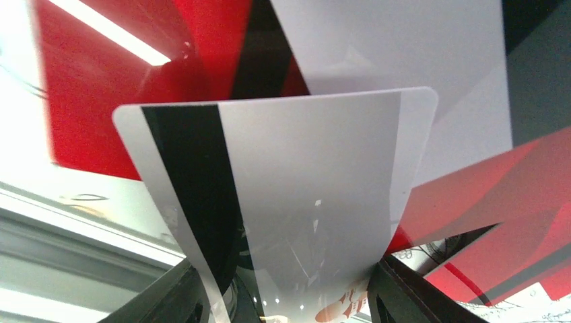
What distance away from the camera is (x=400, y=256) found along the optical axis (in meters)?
0.099

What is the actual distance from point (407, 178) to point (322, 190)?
19 millimetres

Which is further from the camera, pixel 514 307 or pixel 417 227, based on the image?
pixel 514 307

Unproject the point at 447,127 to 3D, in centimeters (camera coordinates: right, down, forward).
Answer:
(3.5, -0.8, 6.3)

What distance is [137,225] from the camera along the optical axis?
80mm

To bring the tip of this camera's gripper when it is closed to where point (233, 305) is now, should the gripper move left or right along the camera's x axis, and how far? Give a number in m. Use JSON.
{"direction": "left", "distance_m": 0.018}

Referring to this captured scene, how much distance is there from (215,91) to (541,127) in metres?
0.075

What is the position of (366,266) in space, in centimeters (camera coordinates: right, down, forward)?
(2.2, 2.9, 8.0)

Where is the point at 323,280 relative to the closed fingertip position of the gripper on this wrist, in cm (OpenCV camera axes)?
(0.8, -0.1, -1.5)

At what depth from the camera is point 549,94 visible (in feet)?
0.201

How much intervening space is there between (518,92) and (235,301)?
0.289ft

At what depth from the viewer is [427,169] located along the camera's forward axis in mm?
70

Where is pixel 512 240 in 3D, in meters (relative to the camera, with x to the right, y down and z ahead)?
(0.079, 0.027, 0.100)

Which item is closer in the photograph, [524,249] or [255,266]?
[255,266]

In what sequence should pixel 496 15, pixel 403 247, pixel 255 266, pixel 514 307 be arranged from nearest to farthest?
pixel 496 15 < pixel 255 266 < pixel 403 247 < pixel 514 307

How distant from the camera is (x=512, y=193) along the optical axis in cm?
8.1

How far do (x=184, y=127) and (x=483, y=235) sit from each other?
0.101 meters

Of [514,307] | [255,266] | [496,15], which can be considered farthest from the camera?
[514,307]

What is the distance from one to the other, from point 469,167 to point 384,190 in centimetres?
2.6

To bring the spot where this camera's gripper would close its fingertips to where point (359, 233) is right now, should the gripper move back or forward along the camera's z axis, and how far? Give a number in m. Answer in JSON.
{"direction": "back", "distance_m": 0.025}

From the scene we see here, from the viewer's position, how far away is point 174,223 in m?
0.063

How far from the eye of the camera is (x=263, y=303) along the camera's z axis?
8.5 centimetres

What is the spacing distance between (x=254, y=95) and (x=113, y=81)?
2.9 centimetres

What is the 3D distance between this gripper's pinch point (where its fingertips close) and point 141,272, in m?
0.057

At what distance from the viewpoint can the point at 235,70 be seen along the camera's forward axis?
60mm

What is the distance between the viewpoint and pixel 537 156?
7.2cm

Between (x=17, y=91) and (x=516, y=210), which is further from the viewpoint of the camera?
(x=516, y=210)
